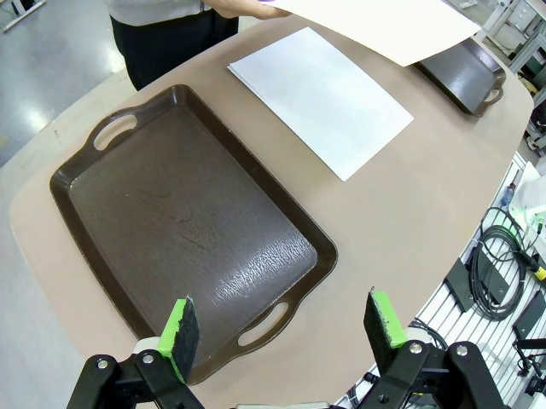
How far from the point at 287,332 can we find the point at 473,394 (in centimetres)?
35.9

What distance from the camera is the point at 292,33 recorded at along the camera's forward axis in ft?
1.881

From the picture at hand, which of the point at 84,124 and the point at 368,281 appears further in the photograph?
the point at 84,124

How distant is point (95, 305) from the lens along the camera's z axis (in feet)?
1.273

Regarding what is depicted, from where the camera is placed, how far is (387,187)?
1.586 ft

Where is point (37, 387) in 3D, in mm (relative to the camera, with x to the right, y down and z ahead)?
(-1112, 853, 974)

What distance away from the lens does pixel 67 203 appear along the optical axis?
1.362 feet

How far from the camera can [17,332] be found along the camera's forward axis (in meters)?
1.038

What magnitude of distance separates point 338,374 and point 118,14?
770 mm

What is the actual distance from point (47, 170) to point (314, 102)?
49.2 cm

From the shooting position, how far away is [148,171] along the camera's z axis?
1.474 ft

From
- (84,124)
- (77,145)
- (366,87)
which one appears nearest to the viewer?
(77,145)

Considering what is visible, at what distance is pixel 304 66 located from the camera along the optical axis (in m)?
0.546

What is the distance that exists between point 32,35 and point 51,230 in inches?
89.82

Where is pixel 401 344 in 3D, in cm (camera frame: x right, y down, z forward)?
(4.5, 4.8, 9.4)

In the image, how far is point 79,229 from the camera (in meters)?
0.403

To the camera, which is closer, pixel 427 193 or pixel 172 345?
pixel 172 345

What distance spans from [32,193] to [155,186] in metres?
0.243

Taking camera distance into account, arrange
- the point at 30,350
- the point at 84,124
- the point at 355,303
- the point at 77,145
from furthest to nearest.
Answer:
the point at 84,124, the point at 30,350, the point at 77,145, the point at 355,303

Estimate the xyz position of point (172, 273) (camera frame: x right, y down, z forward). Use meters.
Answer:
(-0.137, 0.091, 0.408)

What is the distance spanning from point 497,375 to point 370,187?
23.41 inches

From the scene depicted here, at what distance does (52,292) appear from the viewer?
1.259 ft

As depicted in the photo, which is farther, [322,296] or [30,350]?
[30,350]
